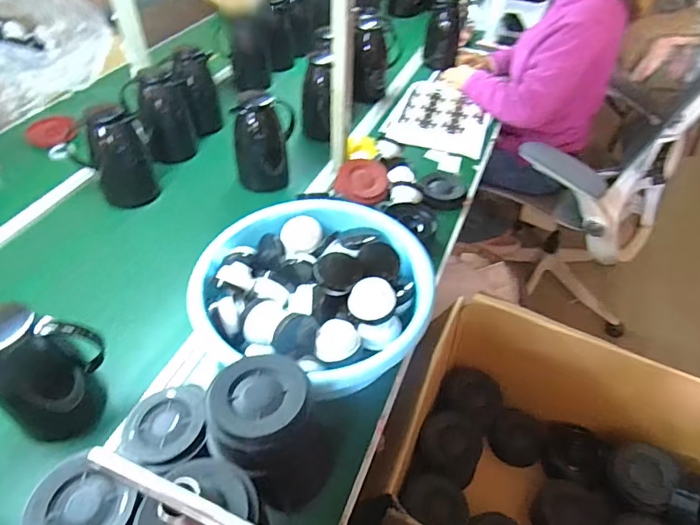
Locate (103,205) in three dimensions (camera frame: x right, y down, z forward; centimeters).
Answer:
(-57.6, -13.3, 110.6)

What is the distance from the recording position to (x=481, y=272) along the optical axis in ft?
4.959

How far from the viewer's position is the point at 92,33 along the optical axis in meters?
1.349

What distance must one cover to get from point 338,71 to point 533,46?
1.817ft

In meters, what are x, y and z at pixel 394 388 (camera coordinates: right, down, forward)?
(0.078, 0.223, 0.842)

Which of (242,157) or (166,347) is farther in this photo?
(242,157)

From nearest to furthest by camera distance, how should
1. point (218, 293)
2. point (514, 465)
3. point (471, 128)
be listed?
point (218, 293) < point (514, 465) < point (471, 128)

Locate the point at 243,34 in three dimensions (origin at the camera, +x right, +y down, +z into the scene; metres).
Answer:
(-0.295, -0.630, 1.308)

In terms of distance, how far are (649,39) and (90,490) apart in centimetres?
227.2

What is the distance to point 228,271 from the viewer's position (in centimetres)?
80.6

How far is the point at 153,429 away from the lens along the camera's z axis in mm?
655

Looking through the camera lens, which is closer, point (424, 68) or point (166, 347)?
point (166, 347)

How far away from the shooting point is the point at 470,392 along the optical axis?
1.144m

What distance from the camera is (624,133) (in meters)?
2.342

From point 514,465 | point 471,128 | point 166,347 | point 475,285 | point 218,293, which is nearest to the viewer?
point 218,293

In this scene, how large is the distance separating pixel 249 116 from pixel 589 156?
215.1 cm

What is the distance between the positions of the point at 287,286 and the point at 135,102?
648 mm

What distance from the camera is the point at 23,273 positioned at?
967 millimetres

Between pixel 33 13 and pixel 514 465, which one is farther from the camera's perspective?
pixel 33 13

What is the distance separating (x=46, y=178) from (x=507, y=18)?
1.484m

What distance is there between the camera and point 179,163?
3.942 ft

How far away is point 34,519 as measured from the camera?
498 millimetres

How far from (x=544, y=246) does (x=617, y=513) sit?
3.587 feet
